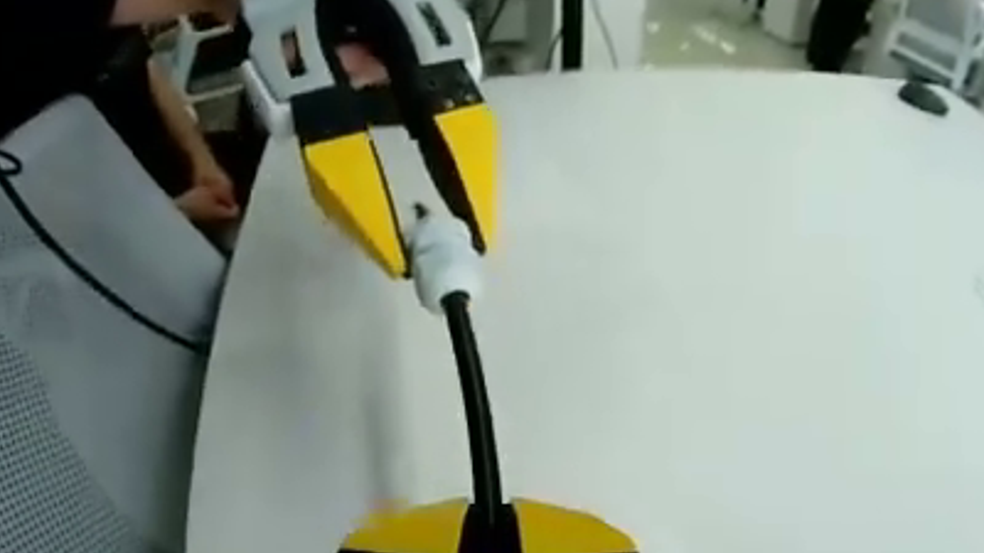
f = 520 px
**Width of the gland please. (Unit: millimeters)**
My estimate is 20 mm.

